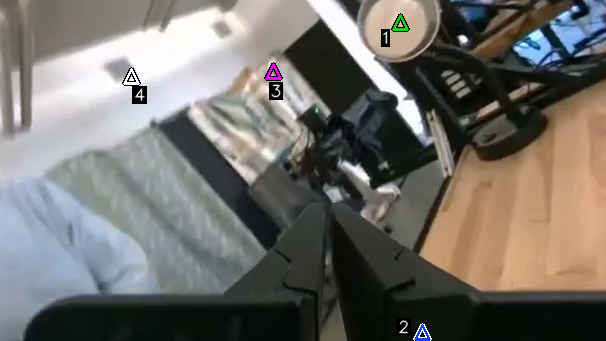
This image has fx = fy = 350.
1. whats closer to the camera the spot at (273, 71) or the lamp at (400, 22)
lamp at (400, 22)
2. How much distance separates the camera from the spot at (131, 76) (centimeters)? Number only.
298
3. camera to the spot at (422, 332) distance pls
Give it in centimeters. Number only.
5
